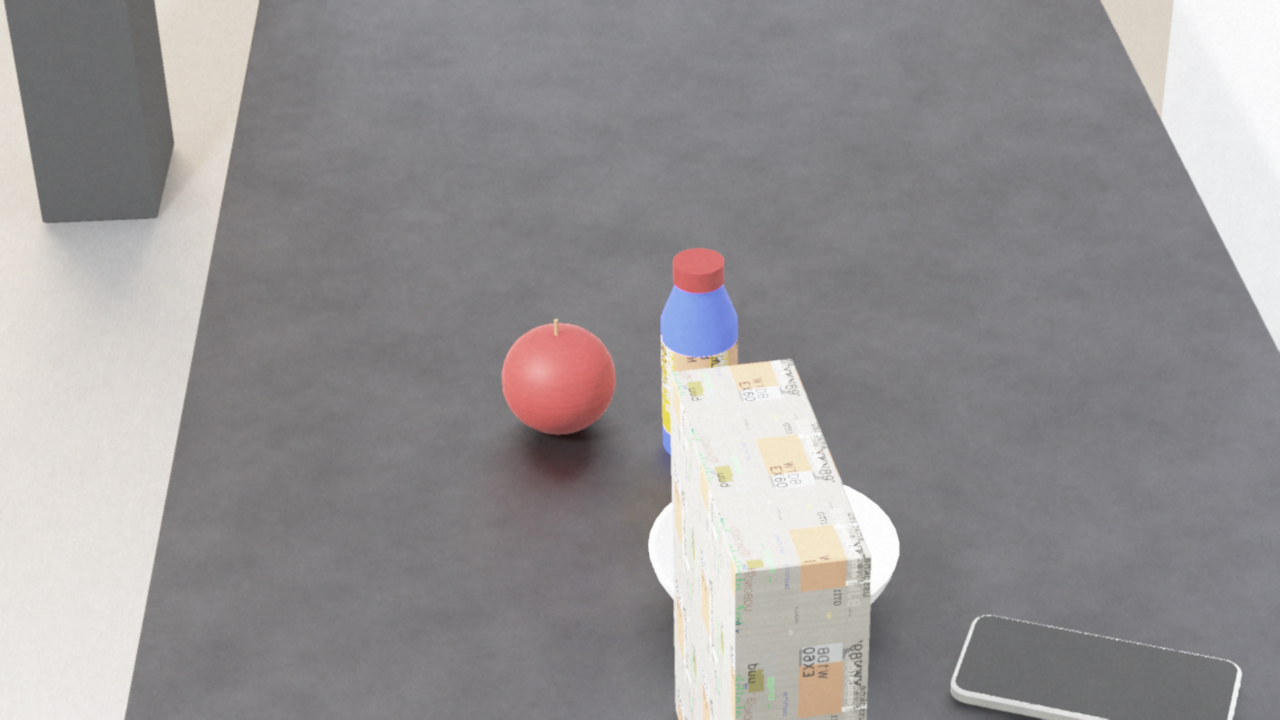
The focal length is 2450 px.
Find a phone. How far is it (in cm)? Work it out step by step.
Position in the image: (1088, 676)
Endpoints: (960, 656), (1234, 708)
Size in pixels = √((1234 - 960)² + (708 - 656)²) = 279 px
Actual size ≈ 14.4 cm
Distance from the camera = focal length × actual size / size in pixels = 2450 × 14.4 / 279 = 126.5 cm
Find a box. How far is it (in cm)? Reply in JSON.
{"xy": [763, 554], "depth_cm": 105.5}
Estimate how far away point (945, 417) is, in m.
1.520
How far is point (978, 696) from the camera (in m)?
1.287
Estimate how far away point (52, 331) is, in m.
2.835
